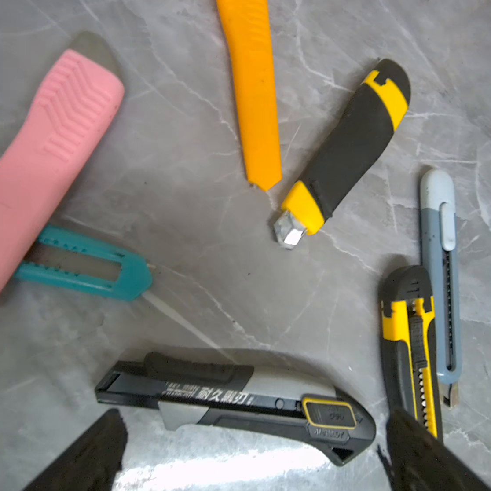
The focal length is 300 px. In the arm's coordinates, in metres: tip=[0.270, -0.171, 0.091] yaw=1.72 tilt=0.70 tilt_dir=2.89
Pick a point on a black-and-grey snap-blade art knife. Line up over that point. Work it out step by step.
Black-and-grey snap-blade art knife: at (232, 401)
Going straight down, the gripper lands at: (215, 382)
Gap right in the image: about 0.010 m
Gap up in the image: about -0.012 m
Image right, in the arm's axes = (cos(yaw), sin(yaw)) = (cos(1.72), sin(1.72)) = (-0.149, 0.989)
Image up, in the arm's axes = (-sin(yaw), cos(yaw)) = (-0.989, -0.149)
Move = gap right * image right + gap up * image up = 0.010 * (-0.149, 0.989) + (-0.012) * (-0.989, -0.149) = (0.010, 0.012) m
Target = tip + move = (0.270, -0.171) + (0.010, 0.012) = (0.280, -0.159) m
Length of the move = sqrt(0.010^2 + 0.012^2) = 0.016 m
Lined up already (within 0.02 m)? 0.016 < 0.02, so yes
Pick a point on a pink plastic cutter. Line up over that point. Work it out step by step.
Pink plastic cutter: at (16, 191)
Going straight down, the gripper lands at: (215, 382)
Gap right in the image: about -0.094 m
Gap up in the image: about 0.085 m
Image right, in the arm's axes = (cos(yaw), sin(yaw)) = (cos(1.72), sin(1.72)) = (-0.149, 0.989)
Image up, in the arm's axes = (-sin(yaw), cos(yaw)) = (-0.989, -0.149)
Move = gap right * image right + gap up * image up = -0.094 * (-0.149, 0.989) + 0.085 * (-0.989, -0.149) = (-0.070, -0.106) m
Target = tip + move = (0.270, -0.171) + (-0.070, -0.106) = (0.200, -0.277) m
Length of the move = sqrt((-0.070)^2 + (-0.106)^2) = 0.127 m
Lined up already (within 0.02 m)? 0.127 >= 0.02, so no
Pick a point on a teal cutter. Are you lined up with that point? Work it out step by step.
Teal cutter: at (90, 268)
Going straight down, the gripper lands at: (215, 382)
Gap right in the image: about -0.065 m
Gap up in the image: about 0.055 m
Image right, in the arm's axes = (cos(yaw), sin(yaw)) = (cos(1.72), sin(1.72)) = (-0.149, 0.989)
Image up, in the arm's axes = (-sin(yaw), cos(yaw)) = (-0.989, -0.149)
Move = gap right * image right + gap up * image up = -0.065 * (-0.149, 0.989) + 0.055 * (-0.989, -0.149) = (-0.045, -0.072) m
Target = tip + move = (0.270, -0.171) + (-0.045, -0.072) = (0.225, -0.243) m
Length of the move = sqrt((-0.045)^2 + (-0.072)^2) = 0.085 m
Lined up (within 0.02 m)? 0.085 >= 0.02, so no
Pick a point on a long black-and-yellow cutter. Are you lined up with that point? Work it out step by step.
Long black-and-yellow cutter: at (410, 346)
Going straight down, the gripper lands at: (215, 382)
Gap right in the image: about 0.130 m
Gap up in the image: about 0.013 m
Image right, in the arm's axes = (cos(yaw), sin(yaw)) = (cos(1.72), sin(1.72)) = (-0.149, 0.989)
Image up, in the arm's axes = (-sin(yaw), cos(yaw)) = (-0.989, -0.149)
Move = gap right * image right + gap up * image up = 0.130 * (-0.149, 0.989) + 0.013 * (-0.989, -0.149) = (-0.032, 0.127) m
Target = tip + move = (0.270, -0.171) + (-0.032, 0.127) = (0.238, -0.044) m
Length of the move = sqrt((-0.032)^2 + 0.127^2) = 0.131 m
Lined up (within 0.02 m)? 0.131 >= 0.02, so no
